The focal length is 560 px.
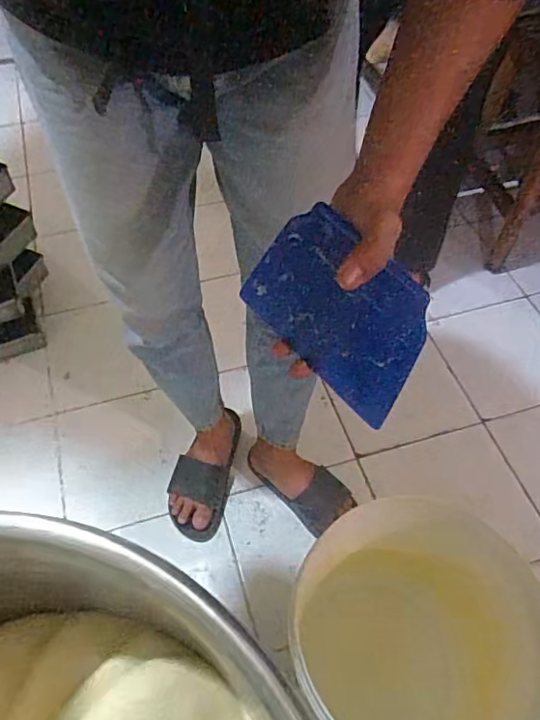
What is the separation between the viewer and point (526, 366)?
144.0cm

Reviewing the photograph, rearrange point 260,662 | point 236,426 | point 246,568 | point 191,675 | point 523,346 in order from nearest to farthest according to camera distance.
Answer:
point 260,662
point 191,675
point 246,568
point 236,426
point 523,346

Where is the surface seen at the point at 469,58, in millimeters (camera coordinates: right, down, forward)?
(145, -219, 410)

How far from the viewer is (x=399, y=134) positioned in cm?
41.4

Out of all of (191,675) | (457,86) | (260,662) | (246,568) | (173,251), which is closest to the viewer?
(260,662)

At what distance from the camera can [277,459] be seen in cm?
104.6

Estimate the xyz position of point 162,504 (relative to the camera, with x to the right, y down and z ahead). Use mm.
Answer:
(-216, 292, 1109)

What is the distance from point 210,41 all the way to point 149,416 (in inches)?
33.14

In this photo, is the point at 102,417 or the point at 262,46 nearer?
the point at 262,46

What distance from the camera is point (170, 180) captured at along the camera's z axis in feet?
2.163

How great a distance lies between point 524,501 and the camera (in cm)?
111.5

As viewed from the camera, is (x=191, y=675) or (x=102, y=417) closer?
(x=191, y=675)

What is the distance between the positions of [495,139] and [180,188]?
49.52 inches

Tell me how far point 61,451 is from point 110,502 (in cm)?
16.5

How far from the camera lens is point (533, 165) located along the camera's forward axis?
146.6 cm

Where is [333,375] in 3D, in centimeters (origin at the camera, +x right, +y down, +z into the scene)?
(5.3, 1.3, 46.4)

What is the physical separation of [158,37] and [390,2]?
8.79 inches

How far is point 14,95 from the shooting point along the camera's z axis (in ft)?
6.525

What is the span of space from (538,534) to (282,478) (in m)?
0.510

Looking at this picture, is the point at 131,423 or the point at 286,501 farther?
the point at 131,423

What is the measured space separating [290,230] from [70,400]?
960 millimetres

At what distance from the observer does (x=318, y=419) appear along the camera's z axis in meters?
1.223

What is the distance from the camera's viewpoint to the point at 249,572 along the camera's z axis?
101.6cm
